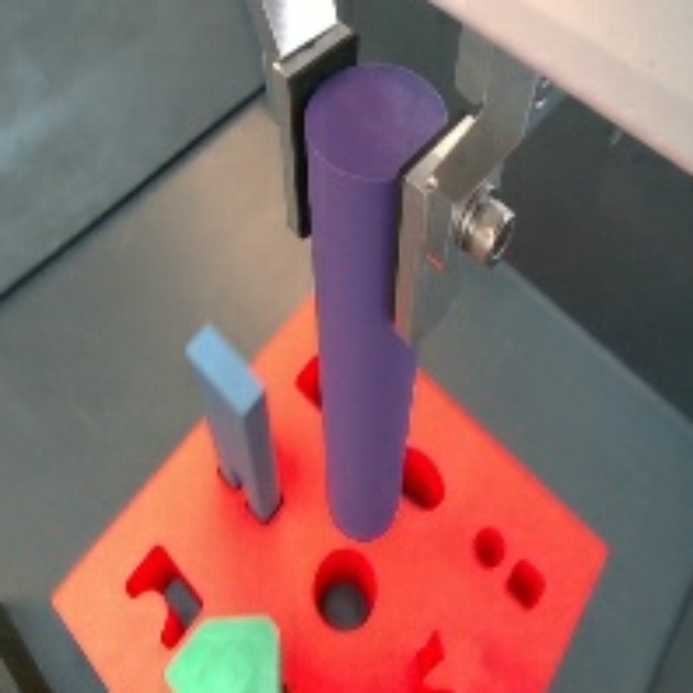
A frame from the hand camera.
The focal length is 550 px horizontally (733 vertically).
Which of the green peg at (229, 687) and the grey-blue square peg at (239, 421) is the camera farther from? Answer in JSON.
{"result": "grey-blue square peg"}
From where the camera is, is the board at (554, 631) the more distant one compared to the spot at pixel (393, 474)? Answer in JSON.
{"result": true}
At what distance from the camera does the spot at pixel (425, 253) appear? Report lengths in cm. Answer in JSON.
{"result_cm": 12.3}
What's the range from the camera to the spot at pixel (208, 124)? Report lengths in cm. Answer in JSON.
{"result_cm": 53.6}
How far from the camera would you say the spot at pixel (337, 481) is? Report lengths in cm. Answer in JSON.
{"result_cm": 22.0}
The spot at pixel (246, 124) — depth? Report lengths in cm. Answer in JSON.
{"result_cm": 54.7}
